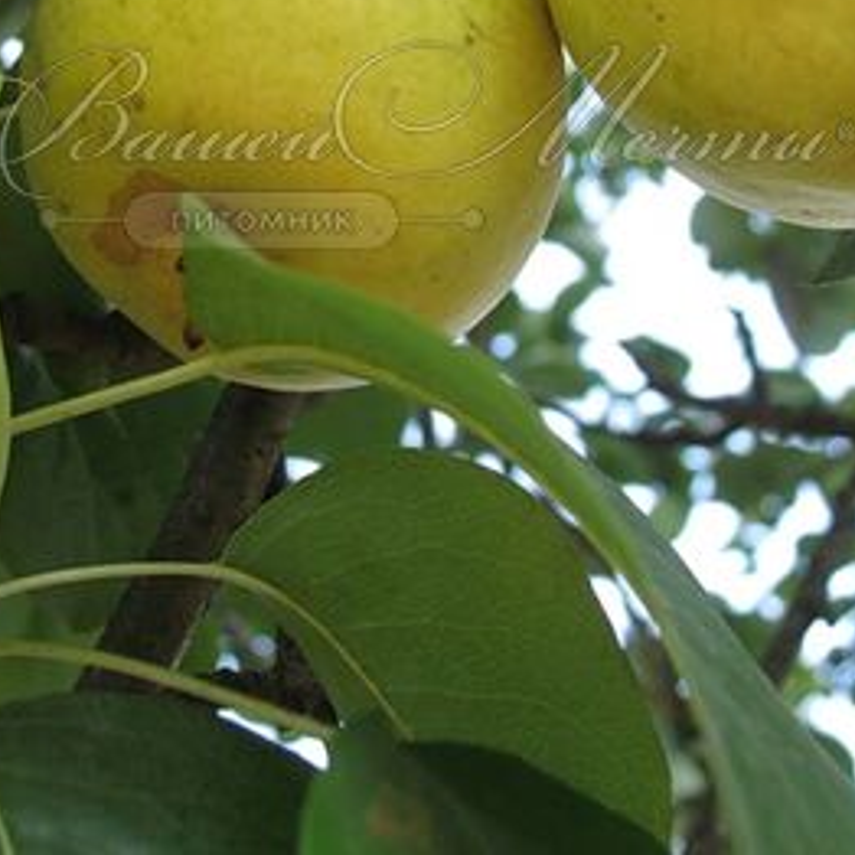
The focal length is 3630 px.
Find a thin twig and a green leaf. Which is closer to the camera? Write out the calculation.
Thin twig: at (200, 527), depth ≈ 44.5 cm
Green leaf: at (461, 621), depth ≈ 38.2 cm
Comparison: 38.2 < 44.5
Closer to the camera: green leaf
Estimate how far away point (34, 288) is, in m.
0.456
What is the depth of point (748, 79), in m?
0.366
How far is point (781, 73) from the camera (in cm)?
36.4
